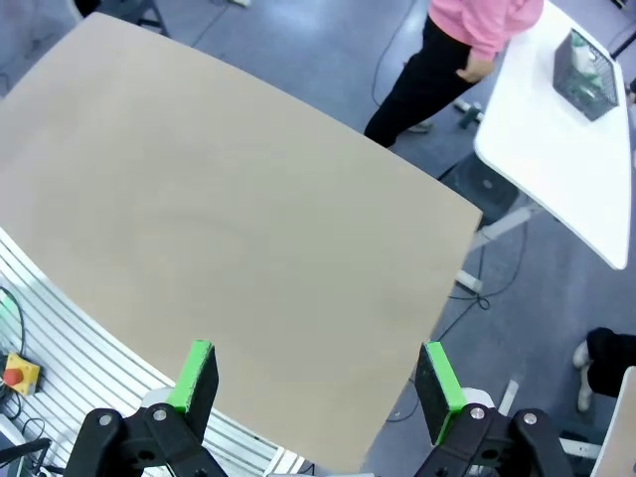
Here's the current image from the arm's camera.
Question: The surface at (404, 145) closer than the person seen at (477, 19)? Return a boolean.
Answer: False

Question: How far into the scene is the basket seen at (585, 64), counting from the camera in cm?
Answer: 80.4

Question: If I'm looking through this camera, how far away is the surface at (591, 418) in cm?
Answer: 154.1

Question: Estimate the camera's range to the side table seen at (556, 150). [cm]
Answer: 83.7

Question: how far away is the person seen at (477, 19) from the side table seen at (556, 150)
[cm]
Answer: 42.8

